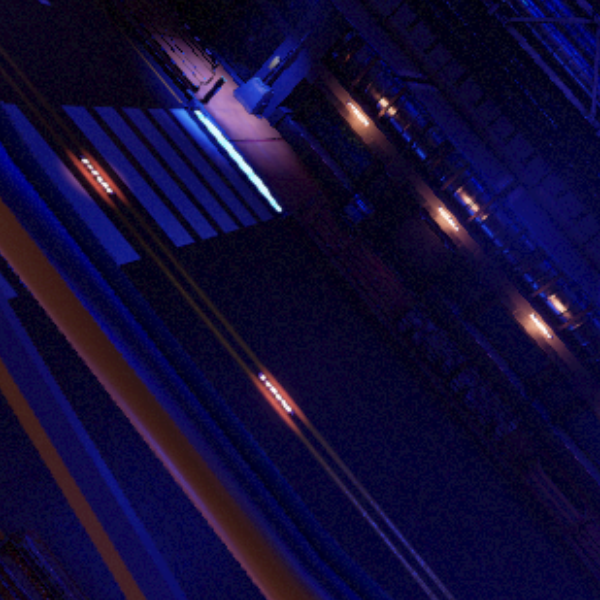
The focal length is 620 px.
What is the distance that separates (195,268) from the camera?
50.1 ft

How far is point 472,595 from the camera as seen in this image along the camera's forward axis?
14.7m

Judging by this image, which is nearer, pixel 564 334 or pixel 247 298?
pixel 247 298

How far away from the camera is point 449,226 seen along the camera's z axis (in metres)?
21.7

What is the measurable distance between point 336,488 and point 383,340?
6.59 m

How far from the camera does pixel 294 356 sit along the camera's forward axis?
15.8m

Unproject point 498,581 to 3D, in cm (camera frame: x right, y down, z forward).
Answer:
(507, 705, 1568)

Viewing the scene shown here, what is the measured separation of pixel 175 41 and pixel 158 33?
783 millimetres

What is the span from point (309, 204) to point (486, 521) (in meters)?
10.9

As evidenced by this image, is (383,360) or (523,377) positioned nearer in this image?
(383,360)

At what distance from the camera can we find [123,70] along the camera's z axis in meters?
18.9

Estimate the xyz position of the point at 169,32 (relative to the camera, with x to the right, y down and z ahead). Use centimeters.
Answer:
(-460, -978, 2260)

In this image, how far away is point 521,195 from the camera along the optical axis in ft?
59.5

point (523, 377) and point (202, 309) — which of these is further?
point (523, 377)

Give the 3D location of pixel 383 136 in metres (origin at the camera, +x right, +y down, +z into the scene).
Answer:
(3.09, -5.93, 21.85)

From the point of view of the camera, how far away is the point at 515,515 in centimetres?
1831

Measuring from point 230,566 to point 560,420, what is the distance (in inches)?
610

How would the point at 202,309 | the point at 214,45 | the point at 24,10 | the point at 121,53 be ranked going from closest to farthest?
the point at 202,309 < the point at 24,10 < the point at 121,53 < the point at 214,45

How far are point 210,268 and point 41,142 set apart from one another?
466 cm

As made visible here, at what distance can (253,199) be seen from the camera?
1946 centimetres

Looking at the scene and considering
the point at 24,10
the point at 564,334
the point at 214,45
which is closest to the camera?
the point at 24,10

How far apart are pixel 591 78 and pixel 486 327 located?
9619 millimetres

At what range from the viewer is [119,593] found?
31.0 ft
